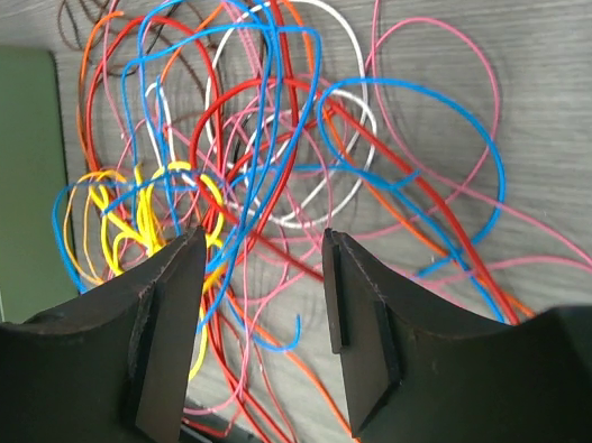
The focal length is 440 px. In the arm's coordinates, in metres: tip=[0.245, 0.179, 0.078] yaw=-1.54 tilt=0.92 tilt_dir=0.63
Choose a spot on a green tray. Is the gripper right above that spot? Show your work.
Green tray: at (7, 277)
Spot straight below the gripper: (346, 213)
Gap right in the picture ≈ -0.226 m
Gap up in the picture ≈ -0.066 m
Picture right, in the arm's axes = (cos(yaw), sin(yaw)) = (cos(-1.54), sin(-1.54)) = (0.031, -1.000)
Picture up, in the arm's axes = (-sin(yaw), cos(yaw)) = (1.000, 0.031)
Move = gap right × picture right + gap up × picture up = -0.226 × (0.031, -1.000) + (-0.066) × (1.000, 0.031) = (-0.073, 0.224) m
Goal = tip + move = (0.245, 0.179) + (-0.073, 0.224) = (0.172, 0.403) m
Distance to move = √((-0.073)² + 0.224²) = 0.236 m
Lined up (within 0.02 m)? 0.236 ≥ 0.02, so no
